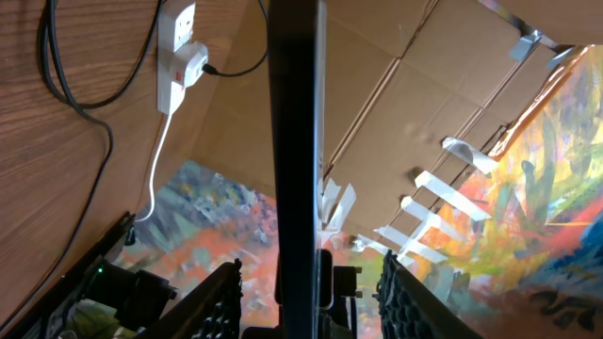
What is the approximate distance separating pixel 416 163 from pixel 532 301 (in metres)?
0.82

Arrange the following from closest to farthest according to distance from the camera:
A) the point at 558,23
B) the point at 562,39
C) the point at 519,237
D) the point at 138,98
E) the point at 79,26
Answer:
the point at 79,26 < the point at 138,98 < the point at 558,23 < the point at 562,39 < the point at 519,237

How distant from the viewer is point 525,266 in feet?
3.82

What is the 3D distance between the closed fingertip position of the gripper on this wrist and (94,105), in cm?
36.4

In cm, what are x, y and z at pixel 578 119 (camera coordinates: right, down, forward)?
(83.6, -15.4, 91.6)

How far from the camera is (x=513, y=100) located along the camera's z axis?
2.980 ft

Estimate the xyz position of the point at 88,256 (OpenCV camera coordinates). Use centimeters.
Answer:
(-37.1, 15.0, 52.5)

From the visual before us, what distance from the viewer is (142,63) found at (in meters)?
0.40

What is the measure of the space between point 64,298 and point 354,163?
0.82 metres

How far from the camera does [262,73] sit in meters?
0.91

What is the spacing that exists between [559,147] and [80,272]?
128.8cm

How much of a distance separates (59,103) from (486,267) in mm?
1397

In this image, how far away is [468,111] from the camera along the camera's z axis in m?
0.94

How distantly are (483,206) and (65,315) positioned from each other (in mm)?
1187

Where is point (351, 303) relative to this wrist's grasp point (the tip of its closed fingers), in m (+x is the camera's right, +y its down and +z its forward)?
(0.039, 0.069, 0.140)

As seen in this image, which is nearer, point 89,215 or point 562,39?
point 89,215

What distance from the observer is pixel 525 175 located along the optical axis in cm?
101.3

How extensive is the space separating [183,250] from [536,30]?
1410 millimetres

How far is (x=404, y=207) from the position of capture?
111.1cm

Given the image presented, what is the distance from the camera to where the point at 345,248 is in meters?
1.21

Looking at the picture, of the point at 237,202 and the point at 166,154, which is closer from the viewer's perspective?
the point at 166,154

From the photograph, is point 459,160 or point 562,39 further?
point 459,160

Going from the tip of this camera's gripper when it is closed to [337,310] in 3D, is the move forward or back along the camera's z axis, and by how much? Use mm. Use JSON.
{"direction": "forward", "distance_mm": 131}

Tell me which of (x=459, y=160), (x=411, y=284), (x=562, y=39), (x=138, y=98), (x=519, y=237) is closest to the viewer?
(x=411, y=284)

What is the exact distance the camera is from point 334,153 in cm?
102.2

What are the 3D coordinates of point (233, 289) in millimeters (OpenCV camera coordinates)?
(-18, 31, 80)

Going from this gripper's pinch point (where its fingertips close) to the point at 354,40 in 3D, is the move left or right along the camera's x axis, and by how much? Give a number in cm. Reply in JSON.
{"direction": "right", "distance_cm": 14.8}
